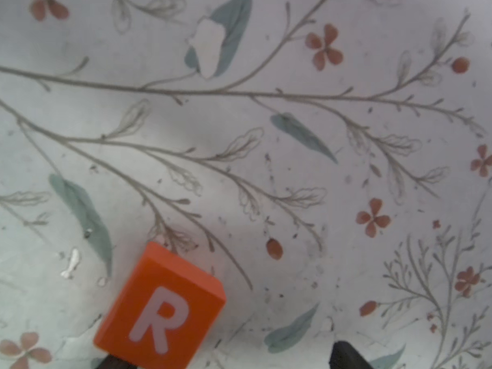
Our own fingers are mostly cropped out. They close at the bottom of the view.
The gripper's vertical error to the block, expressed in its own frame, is 1 inch up.
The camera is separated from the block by 3 inches.
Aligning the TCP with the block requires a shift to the left.
